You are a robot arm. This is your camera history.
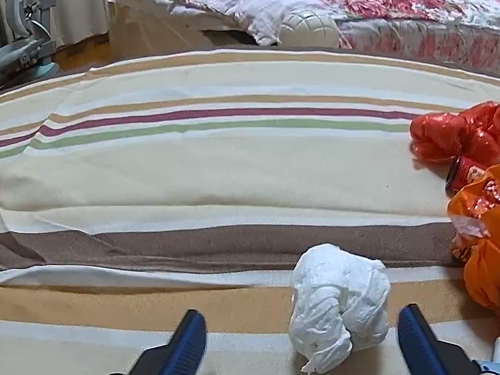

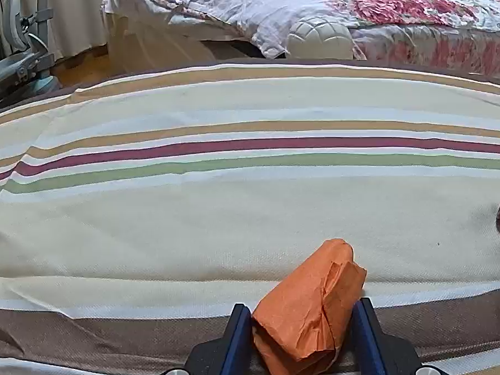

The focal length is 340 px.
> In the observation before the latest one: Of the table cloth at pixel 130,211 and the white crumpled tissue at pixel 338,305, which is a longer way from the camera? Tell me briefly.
The table cloth, by depth.
